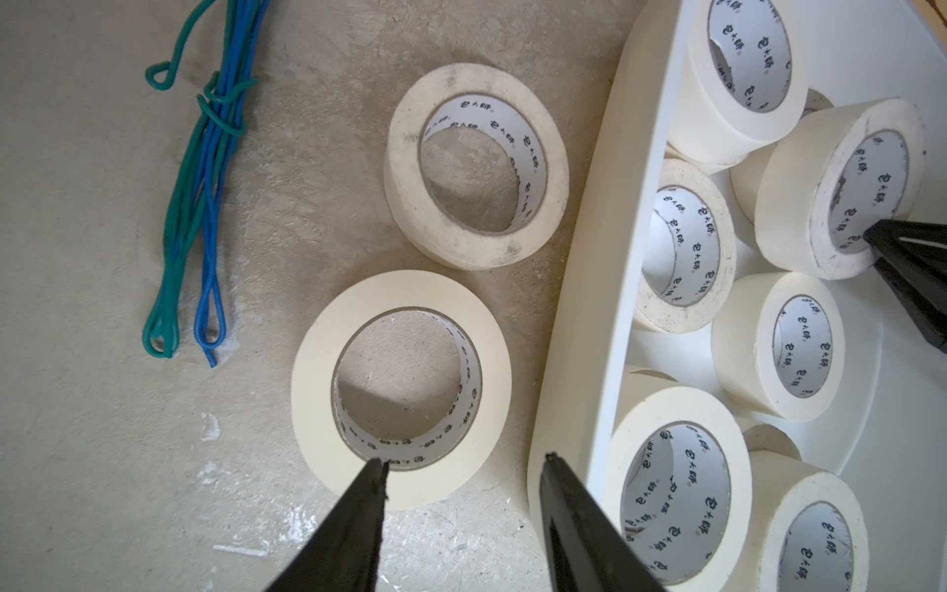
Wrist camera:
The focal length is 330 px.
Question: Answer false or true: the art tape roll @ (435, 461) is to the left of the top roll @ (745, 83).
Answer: True.

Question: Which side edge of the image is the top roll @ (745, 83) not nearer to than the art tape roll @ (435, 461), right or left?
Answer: Left.

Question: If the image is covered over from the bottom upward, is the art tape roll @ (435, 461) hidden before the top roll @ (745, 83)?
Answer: Yes.

